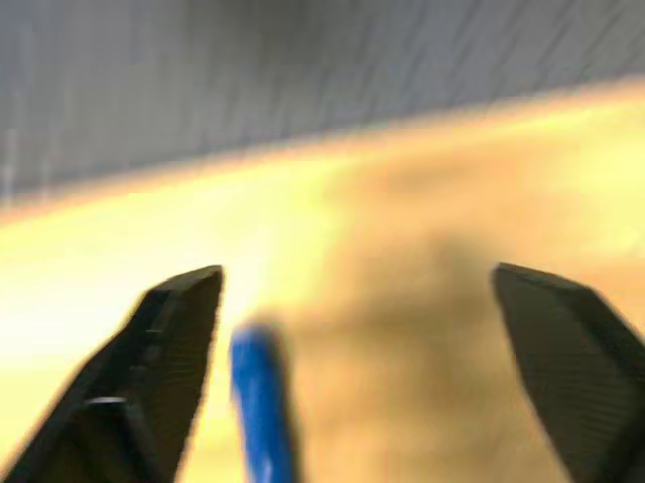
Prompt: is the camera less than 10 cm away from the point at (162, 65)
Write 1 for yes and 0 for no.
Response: 0

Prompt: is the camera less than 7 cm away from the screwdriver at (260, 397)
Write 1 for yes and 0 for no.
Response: 0

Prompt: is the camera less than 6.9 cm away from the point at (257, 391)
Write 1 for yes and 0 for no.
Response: 0

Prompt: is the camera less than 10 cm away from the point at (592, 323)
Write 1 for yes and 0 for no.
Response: 1

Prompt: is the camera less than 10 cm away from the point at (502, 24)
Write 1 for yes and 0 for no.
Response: 0

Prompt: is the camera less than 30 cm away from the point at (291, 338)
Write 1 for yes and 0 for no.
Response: 1

